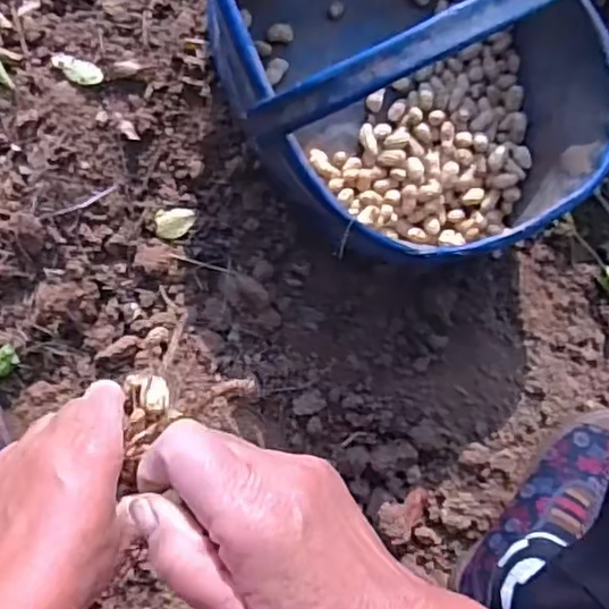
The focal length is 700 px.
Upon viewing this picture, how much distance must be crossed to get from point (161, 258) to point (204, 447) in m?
0.432

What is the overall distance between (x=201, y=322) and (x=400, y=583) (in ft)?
1.429

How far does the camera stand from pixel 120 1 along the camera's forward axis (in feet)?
2.162

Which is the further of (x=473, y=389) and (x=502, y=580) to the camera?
(x=473, y=389)

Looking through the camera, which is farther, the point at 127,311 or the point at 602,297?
the point at 602,297

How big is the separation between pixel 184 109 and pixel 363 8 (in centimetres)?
19.0

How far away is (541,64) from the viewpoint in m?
0.653

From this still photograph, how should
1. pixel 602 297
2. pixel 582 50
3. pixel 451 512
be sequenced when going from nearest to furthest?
pixel 582 50, pixel 451 512, pixel 602 297

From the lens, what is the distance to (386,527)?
688 millimetres

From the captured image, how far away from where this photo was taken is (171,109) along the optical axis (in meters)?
0.657

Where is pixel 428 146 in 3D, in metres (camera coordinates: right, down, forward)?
(0.112, -0.146, 0.665)

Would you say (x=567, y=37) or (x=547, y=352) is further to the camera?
(x=547, y=352)

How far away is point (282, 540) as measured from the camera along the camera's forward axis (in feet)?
0.788

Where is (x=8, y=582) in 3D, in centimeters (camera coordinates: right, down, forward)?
(-12.3, 11.5, 28.1)

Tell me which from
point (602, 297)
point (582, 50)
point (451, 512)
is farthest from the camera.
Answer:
point (602, 297)

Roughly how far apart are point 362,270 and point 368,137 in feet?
0.409

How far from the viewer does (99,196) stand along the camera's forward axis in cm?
63.6

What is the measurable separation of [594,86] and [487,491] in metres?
0.382

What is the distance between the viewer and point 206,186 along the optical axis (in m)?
0.672

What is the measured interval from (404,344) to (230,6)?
0.354m

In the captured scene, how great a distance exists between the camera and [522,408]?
2.355ft

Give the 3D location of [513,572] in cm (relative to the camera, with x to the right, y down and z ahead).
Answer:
(17.9, 23.3, 63.0)

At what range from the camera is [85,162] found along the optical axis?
631 millimetres
